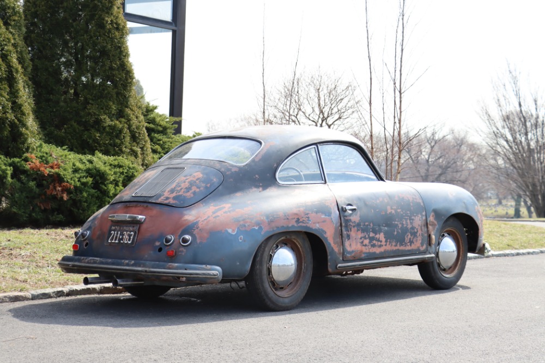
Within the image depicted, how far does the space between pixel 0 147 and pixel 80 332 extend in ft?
20.3

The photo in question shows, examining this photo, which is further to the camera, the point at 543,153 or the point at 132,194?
the point at 543,153

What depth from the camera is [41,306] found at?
6082 mm

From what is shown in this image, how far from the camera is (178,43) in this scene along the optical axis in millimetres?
17094

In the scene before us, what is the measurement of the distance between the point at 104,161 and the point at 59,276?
13.3 ft

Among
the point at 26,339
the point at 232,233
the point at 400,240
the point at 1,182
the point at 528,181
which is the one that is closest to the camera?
the point at 26,339

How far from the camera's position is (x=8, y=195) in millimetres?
9898

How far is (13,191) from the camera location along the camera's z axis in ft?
32.6

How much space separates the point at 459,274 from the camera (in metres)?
7.88

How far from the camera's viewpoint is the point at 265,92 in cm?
1783

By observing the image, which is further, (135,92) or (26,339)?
(135,92)

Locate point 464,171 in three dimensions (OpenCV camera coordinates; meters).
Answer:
(21.14, -1.11, 72.44)

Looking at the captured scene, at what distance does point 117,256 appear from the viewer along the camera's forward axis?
18.7 feet

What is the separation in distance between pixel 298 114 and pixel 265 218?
28.3 meters

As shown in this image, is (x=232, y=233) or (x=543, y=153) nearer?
(x=232, y=233)

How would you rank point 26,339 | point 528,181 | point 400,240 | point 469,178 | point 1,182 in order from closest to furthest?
1. point 26,339
2. point 400,240
3. point 1,182
4. point 528,181
5. point 469,178

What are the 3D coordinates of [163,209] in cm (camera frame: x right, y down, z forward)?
(-95, 24, 572)

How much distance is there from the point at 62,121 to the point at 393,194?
724cm

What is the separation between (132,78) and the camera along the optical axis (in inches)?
488

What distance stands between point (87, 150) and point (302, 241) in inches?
272

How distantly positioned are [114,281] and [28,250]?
3.22 m

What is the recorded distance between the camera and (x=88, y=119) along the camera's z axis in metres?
11.8

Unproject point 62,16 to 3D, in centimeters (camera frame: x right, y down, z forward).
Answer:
(-387, -304, 1208)
